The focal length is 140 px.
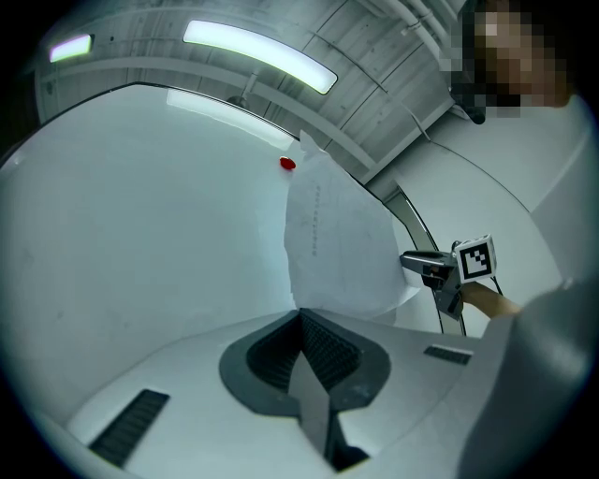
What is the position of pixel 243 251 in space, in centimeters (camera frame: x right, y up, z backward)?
(-4.9, -1.0, -11.9)

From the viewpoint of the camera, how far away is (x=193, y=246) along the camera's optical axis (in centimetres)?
9.6

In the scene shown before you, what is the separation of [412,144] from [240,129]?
2.10 meters

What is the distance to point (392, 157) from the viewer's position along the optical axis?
4.577 feet

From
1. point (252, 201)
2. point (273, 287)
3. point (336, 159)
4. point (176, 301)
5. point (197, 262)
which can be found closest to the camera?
point (176, 301)

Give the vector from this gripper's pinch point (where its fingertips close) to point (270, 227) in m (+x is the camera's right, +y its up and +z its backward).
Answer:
(-0.039, 0.066, -0.038)

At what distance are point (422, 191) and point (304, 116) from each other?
4.486 ft

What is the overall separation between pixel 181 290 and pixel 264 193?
13.6 centimetres

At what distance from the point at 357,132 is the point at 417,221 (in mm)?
1227

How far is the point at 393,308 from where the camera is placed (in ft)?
0.69

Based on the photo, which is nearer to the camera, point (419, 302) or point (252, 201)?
point (252, 201)

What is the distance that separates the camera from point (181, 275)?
8.1cm

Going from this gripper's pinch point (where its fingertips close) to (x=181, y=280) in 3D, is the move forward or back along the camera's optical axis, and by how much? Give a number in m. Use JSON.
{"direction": "back", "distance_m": 0.030}

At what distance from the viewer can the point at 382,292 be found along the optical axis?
0.20 meters

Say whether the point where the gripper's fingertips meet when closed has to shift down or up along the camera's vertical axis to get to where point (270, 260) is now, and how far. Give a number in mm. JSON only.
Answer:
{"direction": "up", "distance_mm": 34}

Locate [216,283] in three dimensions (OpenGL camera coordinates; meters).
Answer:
(-0.062, -0.033, -0.093)

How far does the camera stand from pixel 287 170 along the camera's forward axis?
0.750 feet

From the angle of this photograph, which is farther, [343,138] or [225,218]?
[343,138]

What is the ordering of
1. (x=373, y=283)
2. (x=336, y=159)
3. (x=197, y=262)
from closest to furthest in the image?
(x=197, y=262) → (x=373, y=283) → (x=336, y=159)

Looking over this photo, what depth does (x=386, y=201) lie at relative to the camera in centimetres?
183.5

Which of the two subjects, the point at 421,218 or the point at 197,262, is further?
the point at 421,218

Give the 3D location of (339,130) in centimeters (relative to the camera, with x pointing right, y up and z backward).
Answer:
(38.7, 107.5, -115.8)

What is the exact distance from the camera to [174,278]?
0.254 ft

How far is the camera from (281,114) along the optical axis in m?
1.14

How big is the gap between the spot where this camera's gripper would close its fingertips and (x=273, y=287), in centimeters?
3.5

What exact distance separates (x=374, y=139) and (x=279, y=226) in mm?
1909

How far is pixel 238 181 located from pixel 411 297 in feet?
1.42
